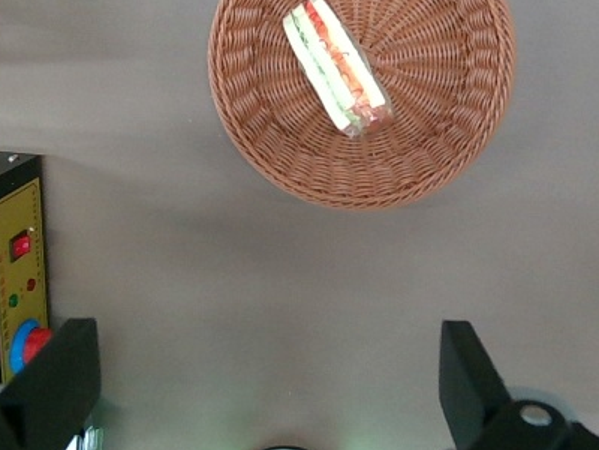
- Which horizontal and vertical shift centers the end effector on the sandwich? Use centimetres. Answer in a sentence.
- The offset is 3.3 cm to the right and 6.1 cm up.
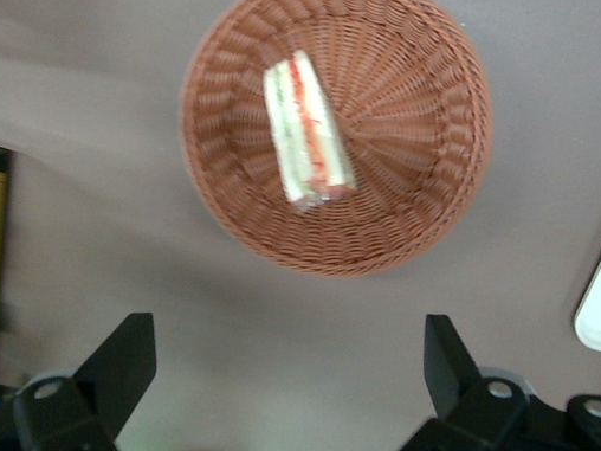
- Which horizontal and vertical shift centers the end effector on the round reddish-brown woven wicker basket located at (419,60)? Use centimetres. Answer in a sentence.
- The offset is 10.4 cm to the right and 11.3 cm up.
